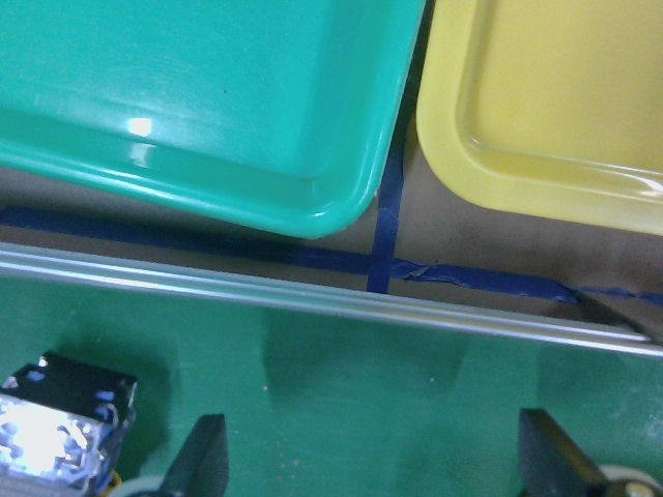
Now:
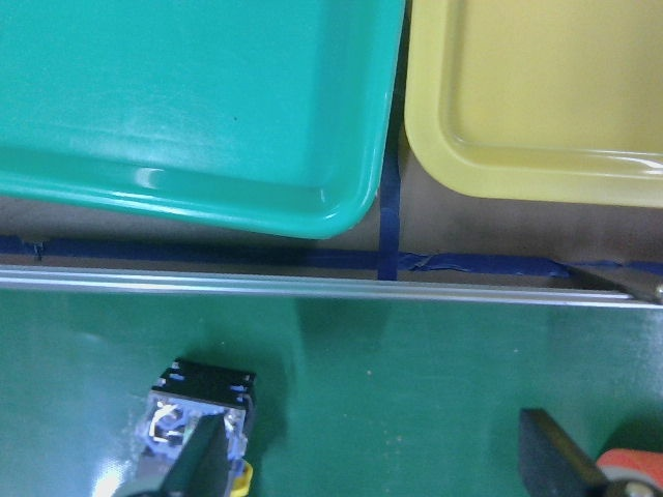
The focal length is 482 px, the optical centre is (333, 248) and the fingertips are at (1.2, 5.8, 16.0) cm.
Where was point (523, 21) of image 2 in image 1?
[560, 12]
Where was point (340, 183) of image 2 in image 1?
[335, 177]
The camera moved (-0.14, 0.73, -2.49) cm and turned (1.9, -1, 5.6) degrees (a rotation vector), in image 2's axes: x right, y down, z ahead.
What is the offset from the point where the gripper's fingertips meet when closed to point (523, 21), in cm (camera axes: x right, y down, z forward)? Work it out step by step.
In image 1: (560, 12)
Lens distortion: small
Corrected for the turn = (560, 12) rotated by (-1.9, 1, -5.6) degrees = (543, 9)
Parallax in x = 543 − 523 = 20 px
Pixels from centre = 543 − 333 = 210 px
Depth = (focal length × move right − pixels from centre × move ahead) ÷ parallax = (482 × (-0.14) − 210 × (-2.49)) ÷ 20 = (-67.48 − (-522.9)) ÷ 20 = 455.42 ÷ 20 = 22.8 cm
Right of the camera = (x − centre x) × depth ÷ focal length = (523 − 333) × 22.8 ÷ 482 = 9.0 cm
Down from the camera = (y − centre y) × depth ÷ focal length = (21 − 248) × 22.8 ÷ 482 = -10.7 cm
Offset = (right, down, depth) − fingertips = (9.0, -10.7, 22.8) − (1.2, 5.8, 16.0) = (7.8, -16.5, 6.8) cm
Would the fingertips close on that exact spot? no
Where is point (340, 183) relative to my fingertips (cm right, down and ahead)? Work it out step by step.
In image 1: (335, 177)
Lens distortion: small
Corrected for the turn = (335, 177) rotated by (-1.9, 1, -5.6) degrees = (337, 193)
Parallax in y = 193 − 183 = 10 px
Pixels from centre = 193 − 248 = -55 px
Depth = (focal length × move down − pixels from centre × move ahead) ÷ parallax = (482 × 0.73 − (-55) × (-2.49)) ÷ 10 = (351.86 − 136.95) ÷ 10 = 214.91 ÷ 10 = 21.5 cm
Right of the camera = (x − centre x) × depth ÷ focal length = (340 − 333) × 21.5 ÷ 482 = 0.3 cm
Down from the camera = (y − centre y) × depth ÷ focal length = (183 − 248) × 21.5 ÷ 482 = -2.9 cm
Offset = (right, down, depth) − fingertips = (0.3, -2.9, 21.5) − (1.2, 5.8, 16.0) = (-0.9, -8.7, 5.5) cm
Would the fingertips close on that exact spot? no
